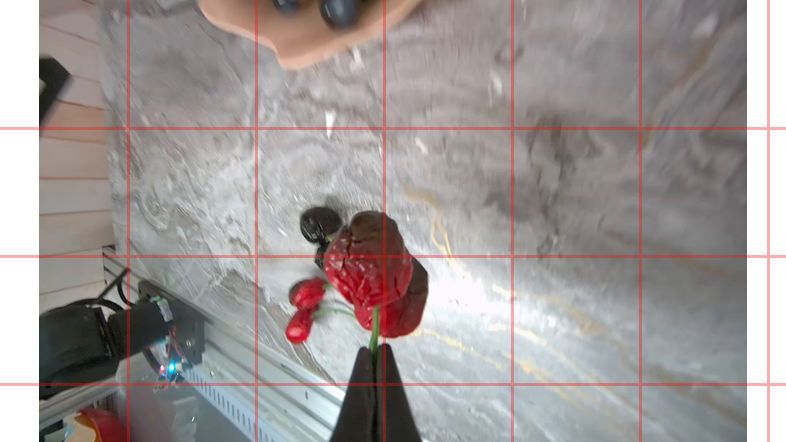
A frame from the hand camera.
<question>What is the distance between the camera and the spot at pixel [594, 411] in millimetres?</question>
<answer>approximately 154 millimeters</answer>
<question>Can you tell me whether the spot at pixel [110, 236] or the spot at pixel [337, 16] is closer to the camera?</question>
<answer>the spot at pixel [337, 16]</answer>
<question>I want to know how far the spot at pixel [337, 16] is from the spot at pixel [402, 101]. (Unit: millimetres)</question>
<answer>approximately 63 millimeters</answer>
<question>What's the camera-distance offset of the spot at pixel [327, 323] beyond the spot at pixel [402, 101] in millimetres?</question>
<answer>approximately 55 millimeters</answer>
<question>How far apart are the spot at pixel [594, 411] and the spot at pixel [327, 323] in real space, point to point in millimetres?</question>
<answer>approximately 188 millimeters</answer>
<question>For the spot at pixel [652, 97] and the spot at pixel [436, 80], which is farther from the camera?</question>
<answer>the spot at pixel [436, 80]</answer>
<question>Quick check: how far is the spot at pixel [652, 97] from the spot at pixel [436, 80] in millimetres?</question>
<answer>approximately 104 millimeters</answer>
